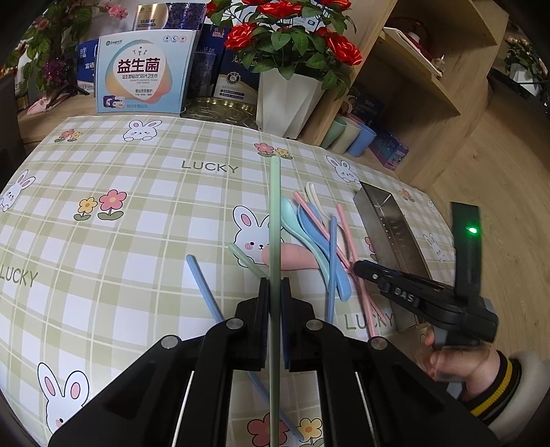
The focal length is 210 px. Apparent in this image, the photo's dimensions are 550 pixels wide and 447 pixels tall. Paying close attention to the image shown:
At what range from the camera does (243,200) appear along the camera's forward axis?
0.296 meters

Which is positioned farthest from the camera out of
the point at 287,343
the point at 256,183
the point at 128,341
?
the point at 256,183

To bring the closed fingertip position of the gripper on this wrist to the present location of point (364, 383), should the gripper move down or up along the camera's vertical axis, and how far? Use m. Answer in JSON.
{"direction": "down", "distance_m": 0.021}

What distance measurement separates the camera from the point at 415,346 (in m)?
0.229

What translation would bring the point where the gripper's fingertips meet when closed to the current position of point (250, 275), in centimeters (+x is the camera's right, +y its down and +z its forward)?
(-2.5, 1.7, 9.6)

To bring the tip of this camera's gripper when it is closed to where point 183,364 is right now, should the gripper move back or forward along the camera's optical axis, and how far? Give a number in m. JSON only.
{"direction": "back", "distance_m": 0.068}

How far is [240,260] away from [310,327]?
168mm

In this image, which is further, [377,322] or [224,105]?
[224,105]

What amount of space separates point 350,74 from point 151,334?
549mm

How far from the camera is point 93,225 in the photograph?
0.615ft

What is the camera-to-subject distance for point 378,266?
21.8 cm

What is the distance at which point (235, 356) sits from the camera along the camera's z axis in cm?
6.4

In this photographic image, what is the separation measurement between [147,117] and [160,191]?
25.9 centimetres

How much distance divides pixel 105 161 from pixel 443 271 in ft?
2.383

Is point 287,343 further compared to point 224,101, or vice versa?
point 224,101

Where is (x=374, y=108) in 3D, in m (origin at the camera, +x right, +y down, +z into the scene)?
(0.406, -0.482, 0.678)

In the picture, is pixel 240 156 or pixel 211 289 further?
pixel 240 156

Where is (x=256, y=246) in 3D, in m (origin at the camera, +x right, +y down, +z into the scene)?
(-0.021, 0.022, 0.254)

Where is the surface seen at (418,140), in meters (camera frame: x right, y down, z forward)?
(0.532, -0.324, 0.590)

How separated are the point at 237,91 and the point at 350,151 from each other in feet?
1.389

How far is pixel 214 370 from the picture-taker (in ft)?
0.174

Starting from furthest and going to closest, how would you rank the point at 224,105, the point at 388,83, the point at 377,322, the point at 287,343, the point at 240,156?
1. the point at 388,83
2. the point at 224,105
3. the point at 240,156
4. the point at 377,322
5. the point at 287,343

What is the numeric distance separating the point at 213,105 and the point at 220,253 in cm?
52.5

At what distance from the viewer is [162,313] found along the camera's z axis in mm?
168

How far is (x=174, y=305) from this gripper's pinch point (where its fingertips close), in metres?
0.112

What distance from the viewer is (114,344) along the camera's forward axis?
12.9 cm

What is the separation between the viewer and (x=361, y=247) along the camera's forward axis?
0.322 meters
